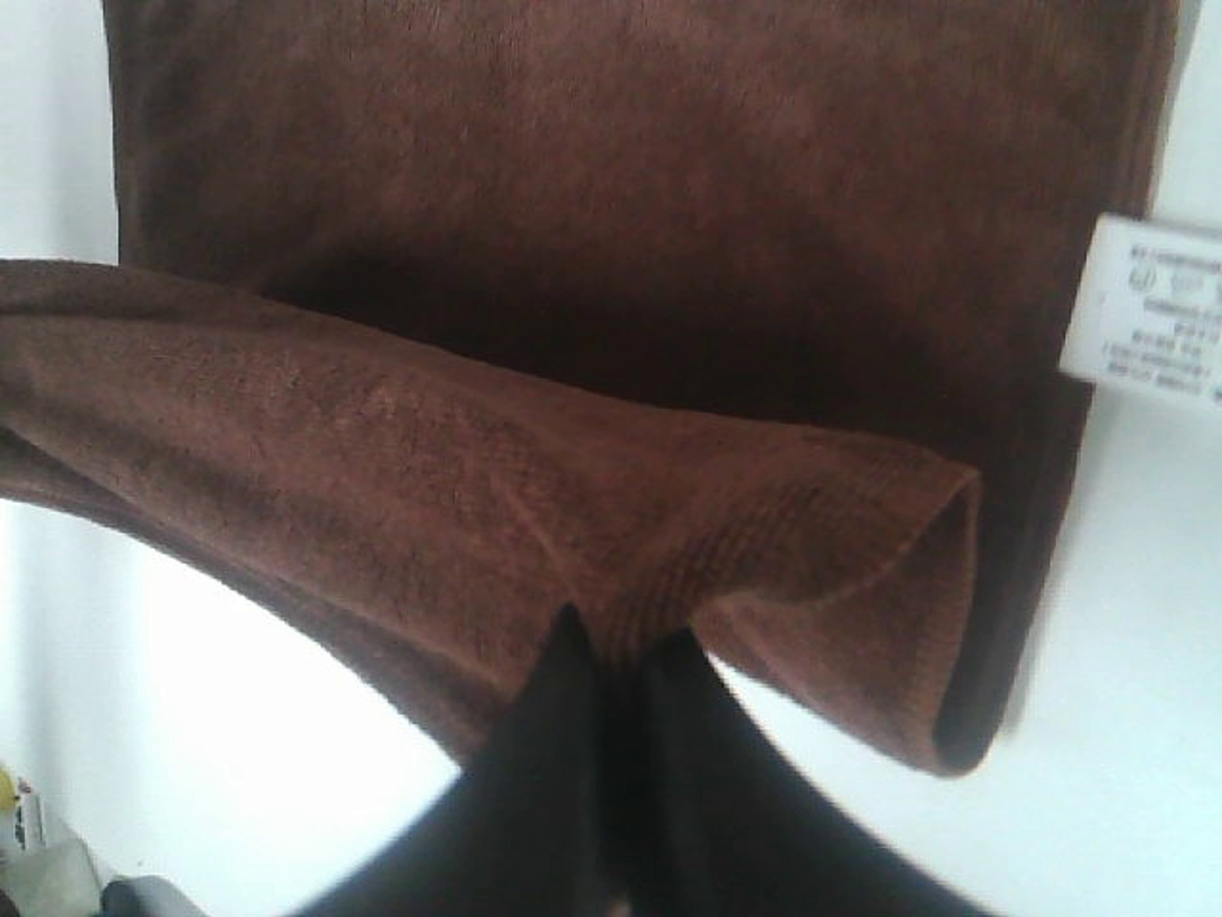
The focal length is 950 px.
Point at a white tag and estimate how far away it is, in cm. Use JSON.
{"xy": [1159, 308], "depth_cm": 15.6}
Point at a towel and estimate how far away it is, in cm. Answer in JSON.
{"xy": [631, 230], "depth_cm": 21.2}
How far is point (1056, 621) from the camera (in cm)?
17.5
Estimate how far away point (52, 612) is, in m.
0.425
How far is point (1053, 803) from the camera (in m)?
0.181
